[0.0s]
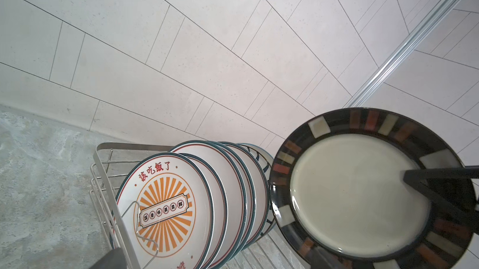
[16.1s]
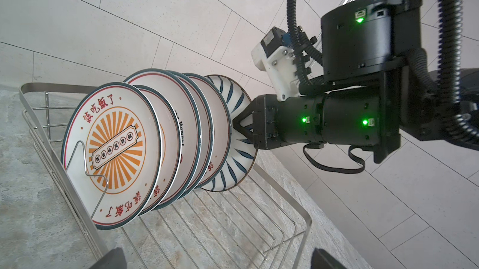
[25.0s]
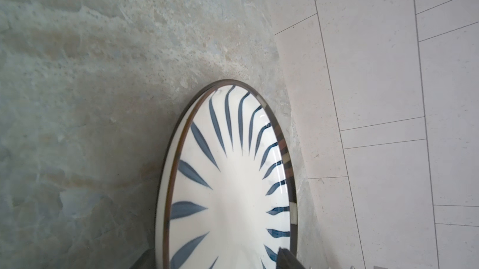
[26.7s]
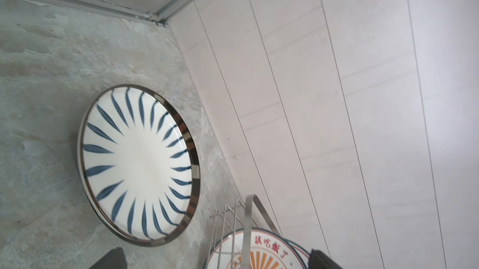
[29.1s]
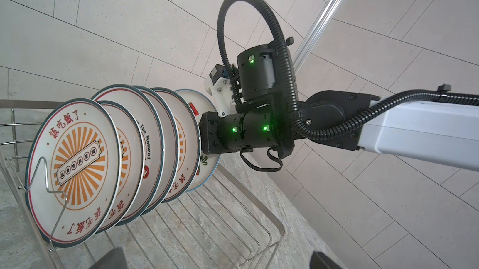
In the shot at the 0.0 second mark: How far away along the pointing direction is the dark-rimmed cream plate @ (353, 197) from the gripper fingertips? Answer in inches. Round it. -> 6
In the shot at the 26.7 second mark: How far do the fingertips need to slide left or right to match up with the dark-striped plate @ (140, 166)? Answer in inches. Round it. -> 4 to the left
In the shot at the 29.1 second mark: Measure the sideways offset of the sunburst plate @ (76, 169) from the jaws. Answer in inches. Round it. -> 8 to the left
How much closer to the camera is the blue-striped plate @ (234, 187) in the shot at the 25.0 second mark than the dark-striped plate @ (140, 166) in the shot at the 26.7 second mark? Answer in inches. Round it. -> 4
